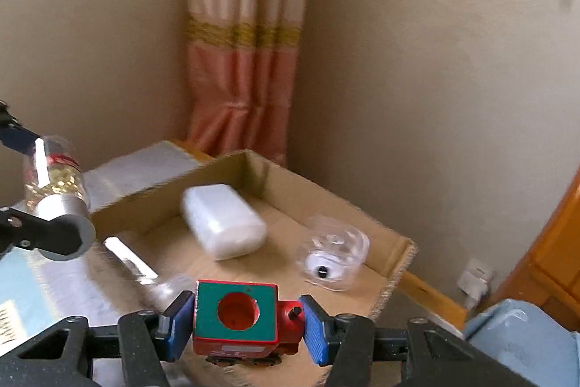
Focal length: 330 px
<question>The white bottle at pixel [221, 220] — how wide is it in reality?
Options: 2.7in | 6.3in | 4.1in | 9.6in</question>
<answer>2.7in</answer>
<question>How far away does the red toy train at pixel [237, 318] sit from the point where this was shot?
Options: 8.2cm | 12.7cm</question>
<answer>12.7cm</answer>
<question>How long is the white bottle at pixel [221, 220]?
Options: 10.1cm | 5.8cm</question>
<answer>10.1cm</answer>
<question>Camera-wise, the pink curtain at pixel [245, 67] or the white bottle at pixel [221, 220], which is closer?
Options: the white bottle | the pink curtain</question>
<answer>the white bottle</answer>
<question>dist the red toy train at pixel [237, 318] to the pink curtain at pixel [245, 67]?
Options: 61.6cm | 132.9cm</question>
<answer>61.6cm</answer>
